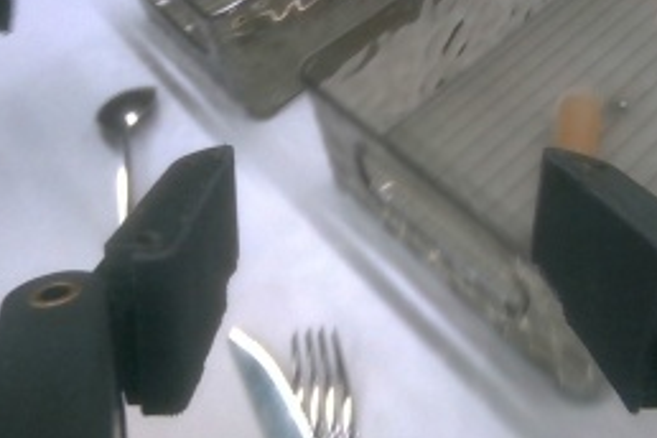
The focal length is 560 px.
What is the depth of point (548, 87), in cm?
29.2
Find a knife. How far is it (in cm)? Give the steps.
Position in the image: (286, 426)
Opposite edges: (253, 402), (290, 384)
Size in pixels = sqrt((290 - 253)**2 + (402 - 384)**2) = 41 px
Real size ~ 1.6 cm
Depth = focal length * real size / size in pixels = 560 * 1.6 / 41 = 21.9 cm
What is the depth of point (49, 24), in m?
0.399
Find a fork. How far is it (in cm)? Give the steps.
Position in the image: (319, 373)
Opposite edges: (300, 397), (347, 387)
Size in pixels = sqrt((347 - 300)**2 + (397 - 387)**2) = 48 px
Real size ~ 1.9 cm
Depth = focal length * real size / size in pixels = 560 * 1.9 / 48 = 22.2 cm
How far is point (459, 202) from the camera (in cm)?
17.4
